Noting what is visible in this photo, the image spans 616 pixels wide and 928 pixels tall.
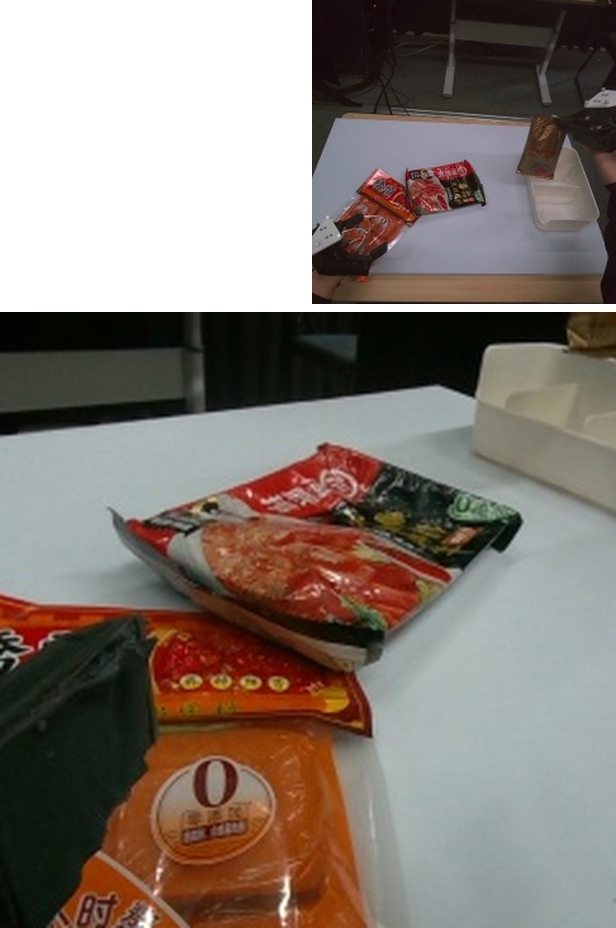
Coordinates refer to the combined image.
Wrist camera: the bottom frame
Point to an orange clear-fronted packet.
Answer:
(224,826)

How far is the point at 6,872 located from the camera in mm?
60

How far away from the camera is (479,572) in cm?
33.5

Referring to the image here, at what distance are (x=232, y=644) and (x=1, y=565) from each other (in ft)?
0.45

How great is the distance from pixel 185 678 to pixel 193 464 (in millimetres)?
252

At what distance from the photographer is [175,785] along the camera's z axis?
0.17 m

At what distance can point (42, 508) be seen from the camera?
0.36m

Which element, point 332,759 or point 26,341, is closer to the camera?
point 332,759

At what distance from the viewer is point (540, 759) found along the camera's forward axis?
0.22 m

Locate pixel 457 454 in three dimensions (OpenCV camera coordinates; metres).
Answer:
(0.141, -0.156, 0.512)

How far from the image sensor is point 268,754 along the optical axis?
191 mm

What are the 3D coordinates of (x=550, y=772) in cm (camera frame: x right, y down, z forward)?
(9.6, 6.1, 21.2)

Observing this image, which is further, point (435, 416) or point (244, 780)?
point (435, 416)

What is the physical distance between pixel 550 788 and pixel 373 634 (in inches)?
3.58

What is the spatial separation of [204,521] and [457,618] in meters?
0.14

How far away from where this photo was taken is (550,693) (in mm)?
249

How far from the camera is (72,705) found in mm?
70

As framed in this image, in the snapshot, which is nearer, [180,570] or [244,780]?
[244,780]
